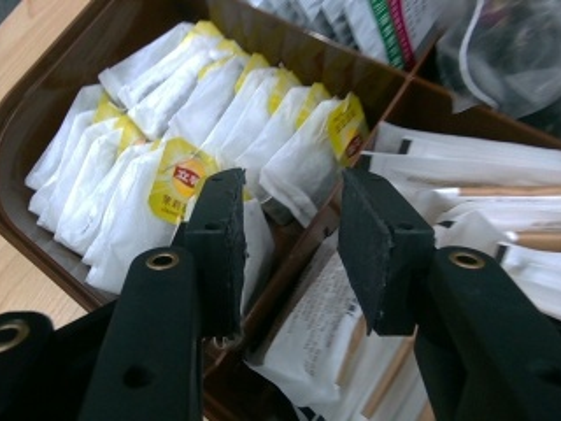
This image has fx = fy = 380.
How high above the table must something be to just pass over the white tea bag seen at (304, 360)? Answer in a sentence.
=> It reaches 5.4 cm.
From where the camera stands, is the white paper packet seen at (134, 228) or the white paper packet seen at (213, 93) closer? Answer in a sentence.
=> The white paper packet seen at (134, 228) sits closer.
